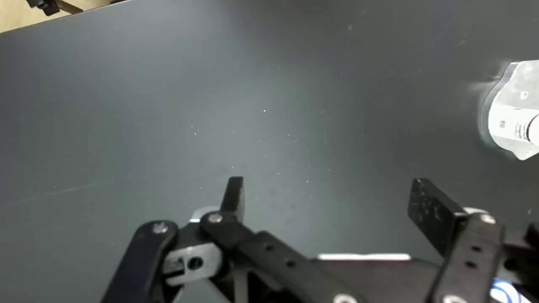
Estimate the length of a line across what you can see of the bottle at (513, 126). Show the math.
Actual span: about 5.7 cm
Opposite edges: (512, 139), (517, 107)
Span in the image = sqrt((517 - 512)^2 + (139 - 107)^2) = 32 px
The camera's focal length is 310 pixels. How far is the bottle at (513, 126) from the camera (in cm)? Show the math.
Depth = focal length * actual span / span in the image = 310 * 5.7 / 32 = 55.2 cm
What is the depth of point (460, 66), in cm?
55.2
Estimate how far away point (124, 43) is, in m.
0.46
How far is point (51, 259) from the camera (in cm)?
52.3
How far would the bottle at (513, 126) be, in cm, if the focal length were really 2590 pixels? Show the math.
Depth = focal length * actual span / span in the image = 2590 * 5.7 / 32 = 461.3 cm
